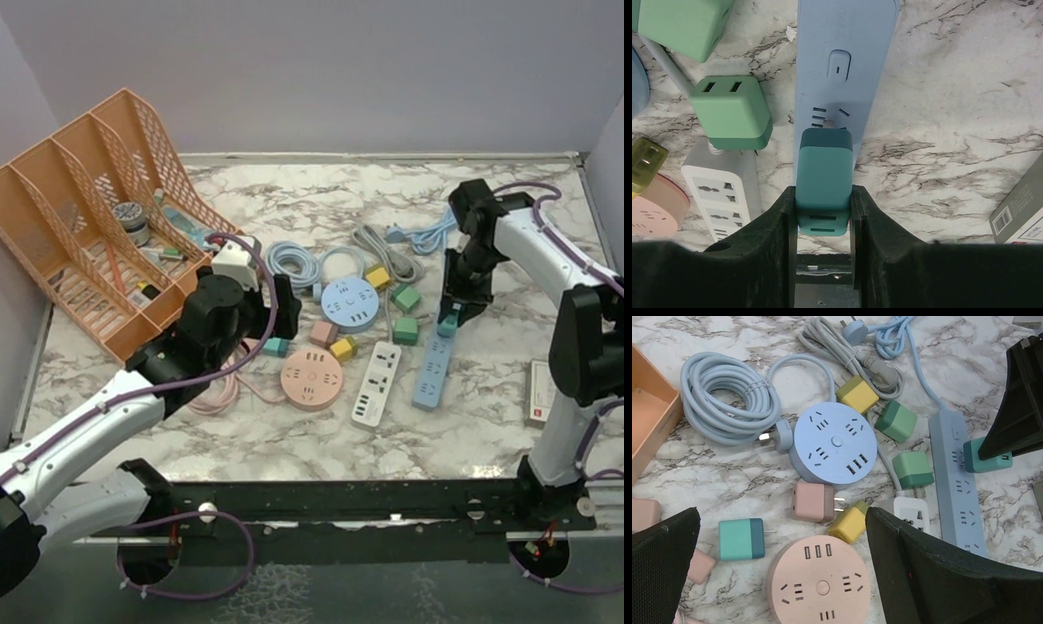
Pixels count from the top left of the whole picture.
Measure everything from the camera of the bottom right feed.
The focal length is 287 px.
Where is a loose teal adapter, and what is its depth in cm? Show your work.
Position in the image: (741, 538)
Edge pixels: (719, 540), (764, 538)
Apparent size = sqrt((764 - 719)^2 + (540 - 538)^2) = 45 px
Real size ≈ 4.5 cm
Depth = focal length * real size / apparent size = 287 * 4.5 / 45 = 28.7 cm
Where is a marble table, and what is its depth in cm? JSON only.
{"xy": [732, 481], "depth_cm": 32.9}
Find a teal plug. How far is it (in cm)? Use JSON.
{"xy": [990, 464], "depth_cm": 34.1}
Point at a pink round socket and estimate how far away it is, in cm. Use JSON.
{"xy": [819, 583], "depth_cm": 29.4}
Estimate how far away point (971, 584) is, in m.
0.06
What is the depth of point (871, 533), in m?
0.14
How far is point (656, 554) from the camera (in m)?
0.10
